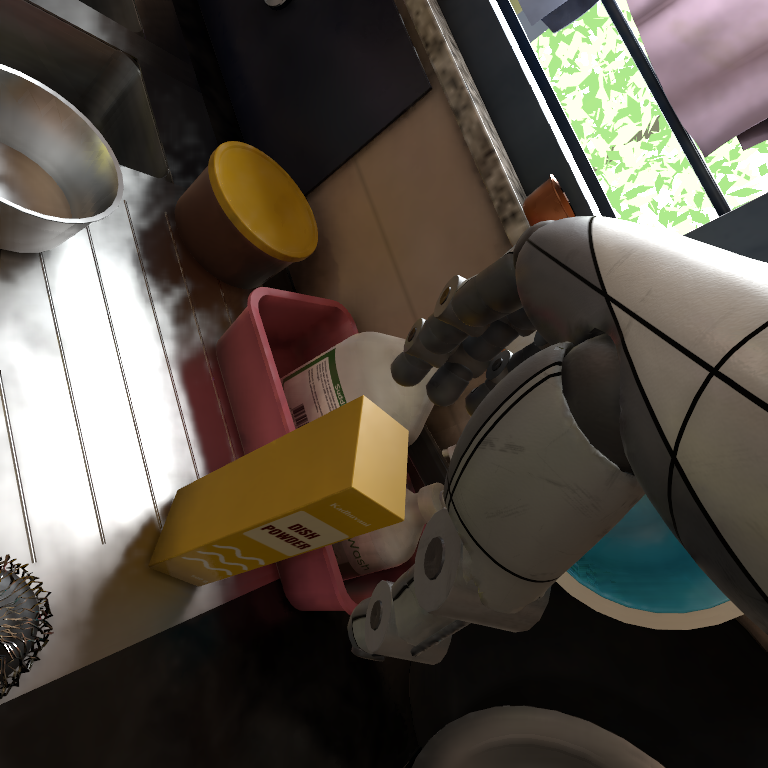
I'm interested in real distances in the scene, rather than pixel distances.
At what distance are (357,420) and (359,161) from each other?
0.38 metres

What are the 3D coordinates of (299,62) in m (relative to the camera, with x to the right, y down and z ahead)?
(-0.098, -0.372, 0.589)

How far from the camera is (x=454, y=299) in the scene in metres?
0.17

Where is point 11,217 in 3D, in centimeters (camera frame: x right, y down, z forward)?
(-23.4, -10.4, 32.0)

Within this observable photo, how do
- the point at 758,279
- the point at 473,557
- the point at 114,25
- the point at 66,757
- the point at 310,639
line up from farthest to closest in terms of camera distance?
the point at 114,25 > the point at 310,639 > the point at 66,757 > the point at 473,557 > the point at 758,279

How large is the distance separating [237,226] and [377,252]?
149 millimetres

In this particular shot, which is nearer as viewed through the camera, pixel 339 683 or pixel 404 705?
pixel 339 683

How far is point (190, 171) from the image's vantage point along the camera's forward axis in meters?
0.54

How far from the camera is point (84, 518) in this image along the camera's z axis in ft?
1.07

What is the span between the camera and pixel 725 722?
0.36 m

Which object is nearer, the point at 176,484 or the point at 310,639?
the point at 176,484

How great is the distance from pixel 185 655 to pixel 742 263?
0.38 meters

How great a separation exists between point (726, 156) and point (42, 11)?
12.833 feet

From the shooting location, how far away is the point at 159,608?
1.118 ft

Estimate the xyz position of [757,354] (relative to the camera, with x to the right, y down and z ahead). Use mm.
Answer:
(43, -3, 59)

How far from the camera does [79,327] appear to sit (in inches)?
14.79

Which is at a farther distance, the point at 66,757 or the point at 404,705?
the point at 404,705

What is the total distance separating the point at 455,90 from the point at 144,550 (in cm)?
46.5

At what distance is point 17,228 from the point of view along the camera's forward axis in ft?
1.08

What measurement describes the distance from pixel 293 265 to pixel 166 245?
163 mm

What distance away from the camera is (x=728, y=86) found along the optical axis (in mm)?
398

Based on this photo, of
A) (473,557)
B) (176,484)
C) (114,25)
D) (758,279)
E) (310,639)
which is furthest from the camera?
(114,25)

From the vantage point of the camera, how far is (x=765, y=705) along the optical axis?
0.35 metres
